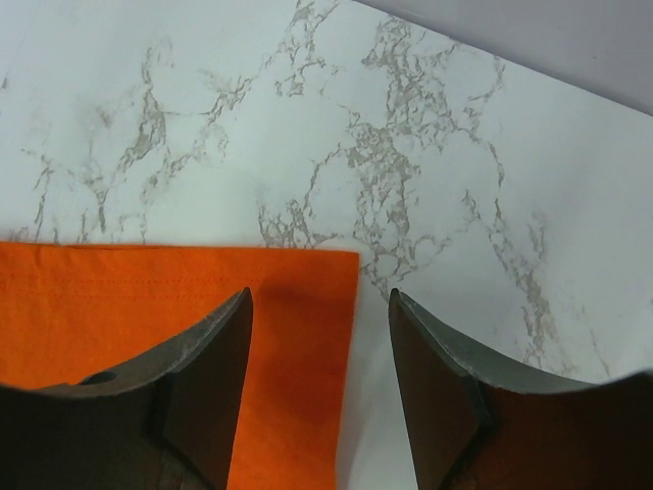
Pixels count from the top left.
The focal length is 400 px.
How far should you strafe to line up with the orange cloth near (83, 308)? left: 9.9 cm
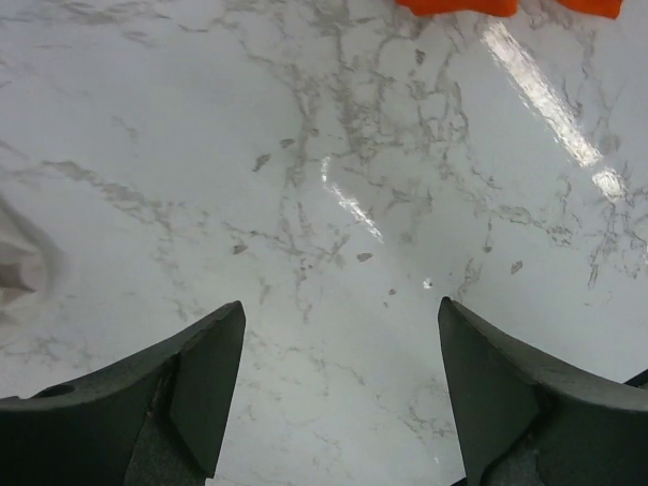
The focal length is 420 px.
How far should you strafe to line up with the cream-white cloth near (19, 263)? left: 21.1 cm
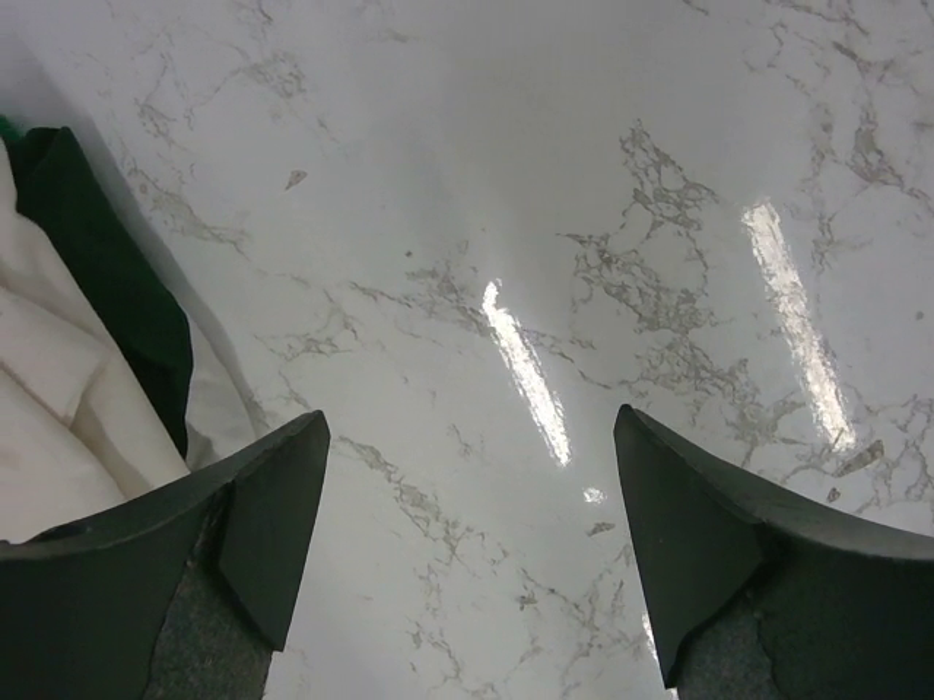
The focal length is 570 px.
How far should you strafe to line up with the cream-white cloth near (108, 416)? left: 15.8 cm
